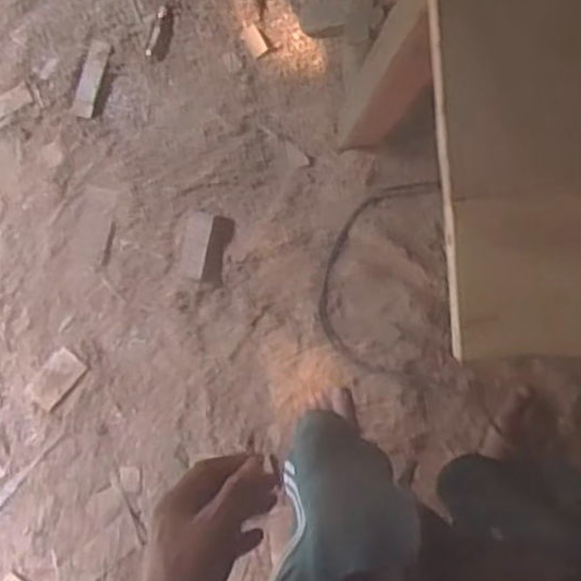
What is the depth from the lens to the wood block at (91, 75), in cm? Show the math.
Opposite edges: (103, 40), (80, 118)
Actual size across the view ≈ 13.3 cm
Size in the image = √((103 − 80)² + (118 − 40)²) = 81 px
Focal length ≈ 750 px
Distance from the camera = focal length × actual size / size in the image = 750 × 13.3 / 81 = 123.1 cm
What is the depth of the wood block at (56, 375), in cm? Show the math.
Opposite edges: (76, 354), (34, 404)
Actual size across the view ≈ 11.0 cm
Size in the image = √((76 − 34)² + (404 − 354)²) = 65 px
Distance from the camera = focal length × actual size / size in the image = 750 × 11.0 / 65 = 126.9 cm
